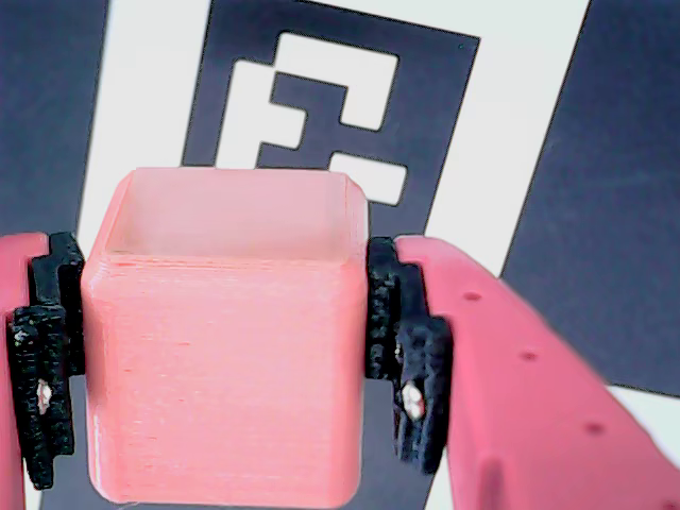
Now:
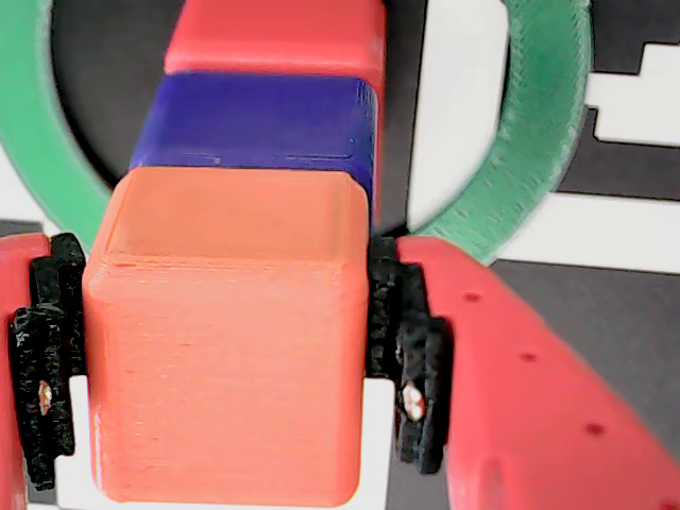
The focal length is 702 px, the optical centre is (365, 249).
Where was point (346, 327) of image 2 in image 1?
moved
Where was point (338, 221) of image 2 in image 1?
moved
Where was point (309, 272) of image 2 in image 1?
moved
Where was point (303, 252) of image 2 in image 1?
moved
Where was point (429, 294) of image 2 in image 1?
moved
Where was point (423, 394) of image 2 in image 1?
moved
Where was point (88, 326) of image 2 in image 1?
moved
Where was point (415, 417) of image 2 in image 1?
moved
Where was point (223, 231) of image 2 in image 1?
moved
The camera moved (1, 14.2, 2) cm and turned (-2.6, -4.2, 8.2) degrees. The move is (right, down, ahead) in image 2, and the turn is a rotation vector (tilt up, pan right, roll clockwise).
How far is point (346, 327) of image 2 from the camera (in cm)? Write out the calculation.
Same point in image 1: it moved, so can't triangulate
Estimated depth ≈ 11.1 cm
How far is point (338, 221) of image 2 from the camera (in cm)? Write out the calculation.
Same point in image 1: it moved, so can't triangulate
Estimated depth ≈ 11.7 cm
